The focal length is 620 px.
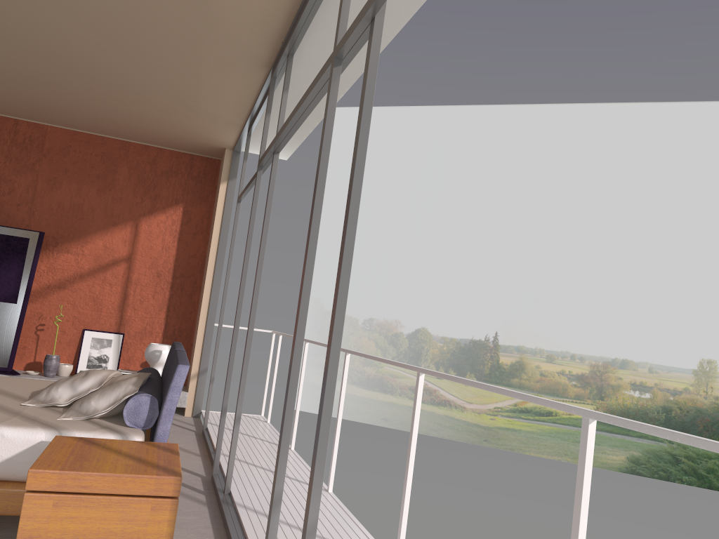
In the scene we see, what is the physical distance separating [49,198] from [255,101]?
10.7 ft

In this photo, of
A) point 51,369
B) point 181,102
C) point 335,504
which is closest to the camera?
point 335,504

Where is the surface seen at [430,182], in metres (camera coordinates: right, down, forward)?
(2.76, -3.42, 24.36)

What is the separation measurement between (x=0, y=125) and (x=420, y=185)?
1856 centimetres

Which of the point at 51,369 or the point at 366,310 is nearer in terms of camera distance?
the point at 51,369

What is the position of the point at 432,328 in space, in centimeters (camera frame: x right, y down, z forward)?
(277, 224, 2351)

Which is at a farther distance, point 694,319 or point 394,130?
point 394,130

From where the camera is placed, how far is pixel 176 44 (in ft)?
15.2

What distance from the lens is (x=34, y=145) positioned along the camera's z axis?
729cm

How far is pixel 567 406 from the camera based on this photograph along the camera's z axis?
2.04m

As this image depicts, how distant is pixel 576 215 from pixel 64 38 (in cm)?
2003

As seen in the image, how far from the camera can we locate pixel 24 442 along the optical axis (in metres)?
2.97

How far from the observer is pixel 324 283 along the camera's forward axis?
25438 mm

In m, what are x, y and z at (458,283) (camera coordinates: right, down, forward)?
(3.71, 0.54, 23.39)

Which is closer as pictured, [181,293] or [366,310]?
[181,293]

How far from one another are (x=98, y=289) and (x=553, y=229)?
1811cm

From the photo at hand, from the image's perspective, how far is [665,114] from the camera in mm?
21504

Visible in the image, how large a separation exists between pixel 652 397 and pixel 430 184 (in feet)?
35.8

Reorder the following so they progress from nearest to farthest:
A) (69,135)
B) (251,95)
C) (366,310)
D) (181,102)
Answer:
(251,95) → (181,102) → (69,135) → (366,310)

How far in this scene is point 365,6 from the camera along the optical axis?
2276 millimetres

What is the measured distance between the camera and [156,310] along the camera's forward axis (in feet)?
25.0

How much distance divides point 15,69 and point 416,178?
778 inches

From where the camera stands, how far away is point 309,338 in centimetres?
2534
